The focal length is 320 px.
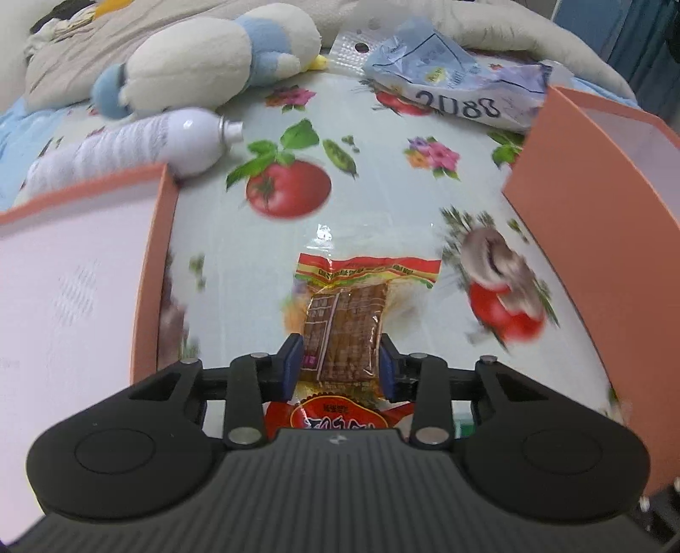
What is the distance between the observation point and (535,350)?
0.190 meters

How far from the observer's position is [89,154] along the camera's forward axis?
199mm

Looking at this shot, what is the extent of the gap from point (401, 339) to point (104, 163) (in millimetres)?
273

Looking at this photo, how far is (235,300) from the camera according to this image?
0.200m

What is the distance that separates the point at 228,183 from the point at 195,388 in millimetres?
209

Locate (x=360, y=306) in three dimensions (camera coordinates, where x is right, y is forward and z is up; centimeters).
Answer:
(1.0, 16.2, -2.0)

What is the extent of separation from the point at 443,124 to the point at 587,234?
0.197m

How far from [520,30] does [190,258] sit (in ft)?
2.287

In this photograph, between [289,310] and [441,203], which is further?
[441,203]

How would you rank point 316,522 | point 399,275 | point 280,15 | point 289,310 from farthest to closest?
point 280,15
point 289,310
point 399,275
point 316,522

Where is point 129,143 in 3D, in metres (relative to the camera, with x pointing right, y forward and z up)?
(-0.173, 0.205, 0.102)

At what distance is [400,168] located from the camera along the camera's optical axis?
10.61 inches

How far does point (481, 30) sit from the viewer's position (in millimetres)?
419

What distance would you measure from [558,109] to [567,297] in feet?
0.493

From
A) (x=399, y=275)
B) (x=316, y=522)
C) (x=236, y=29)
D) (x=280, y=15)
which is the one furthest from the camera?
(x=280, y=15)

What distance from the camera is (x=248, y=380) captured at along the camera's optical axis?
0.084 metres

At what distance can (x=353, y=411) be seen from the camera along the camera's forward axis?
0.145 m

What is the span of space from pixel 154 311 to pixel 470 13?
66.9cm

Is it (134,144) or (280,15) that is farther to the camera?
(280,15)

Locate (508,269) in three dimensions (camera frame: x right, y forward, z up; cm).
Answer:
(13.2, 22.5, -0.1)

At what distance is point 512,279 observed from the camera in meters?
0.221

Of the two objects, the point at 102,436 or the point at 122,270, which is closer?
the point at 102,436

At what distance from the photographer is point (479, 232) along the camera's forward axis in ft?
0.794
